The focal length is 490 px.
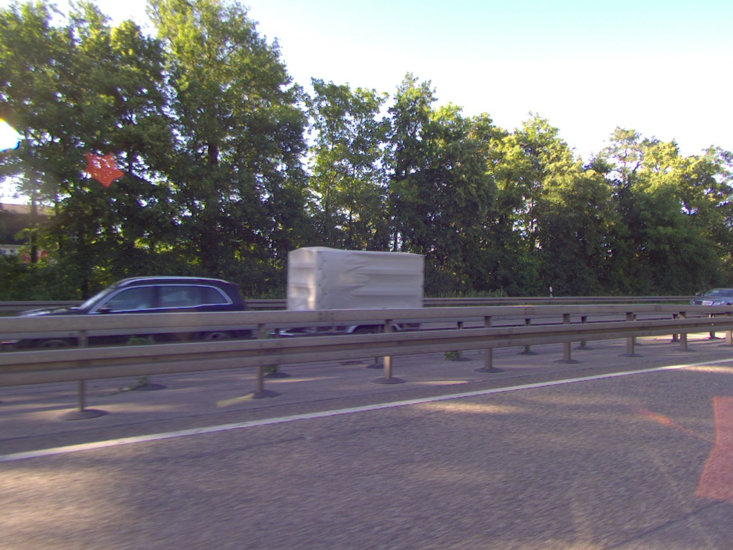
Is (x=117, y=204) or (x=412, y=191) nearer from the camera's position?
(x=117, y=204)

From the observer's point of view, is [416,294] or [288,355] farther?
[416,294]

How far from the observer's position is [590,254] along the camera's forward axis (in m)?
36.1

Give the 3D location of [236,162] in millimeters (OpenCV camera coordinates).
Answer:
(-5804, -4839, 21368)

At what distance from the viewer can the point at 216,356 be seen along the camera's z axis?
562 centimetres

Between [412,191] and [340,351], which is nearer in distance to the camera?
[340,351]

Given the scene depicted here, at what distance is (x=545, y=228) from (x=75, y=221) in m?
28.1

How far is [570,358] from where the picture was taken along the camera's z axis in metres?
9.16

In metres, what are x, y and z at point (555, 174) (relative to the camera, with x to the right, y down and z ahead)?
(12.84, -6.55, 33.60)

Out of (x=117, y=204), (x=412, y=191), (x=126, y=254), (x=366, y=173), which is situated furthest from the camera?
(x=366, y=173)

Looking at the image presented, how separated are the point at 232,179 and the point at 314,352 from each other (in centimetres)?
1989

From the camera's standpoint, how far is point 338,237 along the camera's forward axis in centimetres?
2565

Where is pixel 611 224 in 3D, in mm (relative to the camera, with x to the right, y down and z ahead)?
(18111, -3576, 36740)

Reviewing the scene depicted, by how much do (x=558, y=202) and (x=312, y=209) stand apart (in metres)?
17.6

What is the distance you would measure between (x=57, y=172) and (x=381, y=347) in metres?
15.2

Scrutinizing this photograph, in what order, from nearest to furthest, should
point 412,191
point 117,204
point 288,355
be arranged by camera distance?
point 288,355, point 117,204, point 412,191

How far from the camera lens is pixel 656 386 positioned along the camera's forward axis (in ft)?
22.5

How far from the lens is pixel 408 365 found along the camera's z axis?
8.62 metres

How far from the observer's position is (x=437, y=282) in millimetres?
12885

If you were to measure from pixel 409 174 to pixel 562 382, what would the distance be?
22.0 metres

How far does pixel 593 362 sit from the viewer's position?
8.54m

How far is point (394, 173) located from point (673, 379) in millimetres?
22076

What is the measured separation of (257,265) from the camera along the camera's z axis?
2348cm
